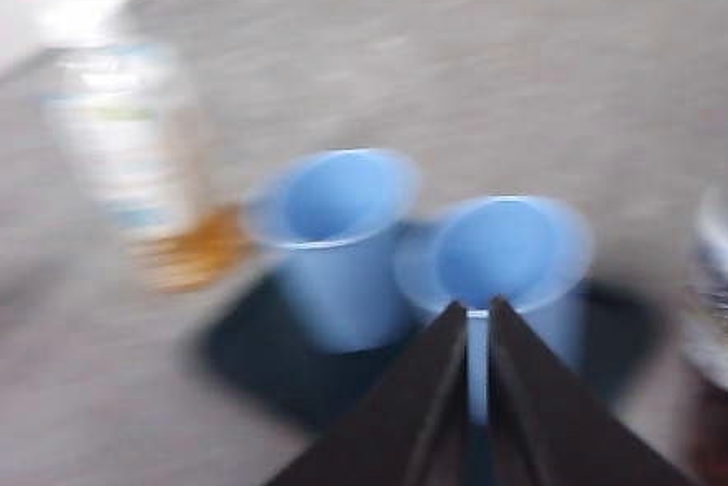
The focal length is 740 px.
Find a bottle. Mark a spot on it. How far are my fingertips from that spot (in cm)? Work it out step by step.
Where the fingertips would meet: at (480, 324), depth ≈ 12.3 cm
Bottle: at (122, 107), depth ≈ 44.5 cm
Ahead = object depth − fingertip depth = 44.5 − 12.3 = 32.2 cm
Right of the fingertips ≈ -21.1 cm
Down from the fingertips ≈ -5.2 cm
Total distance = √(ahead² + right² + down²) = √(32.2² + (-21.1)² + (-5.2)²) = 38.8 cm
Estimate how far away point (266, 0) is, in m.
0.89
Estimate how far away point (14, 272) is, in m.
0.57
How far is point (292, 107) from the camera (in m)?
0.70
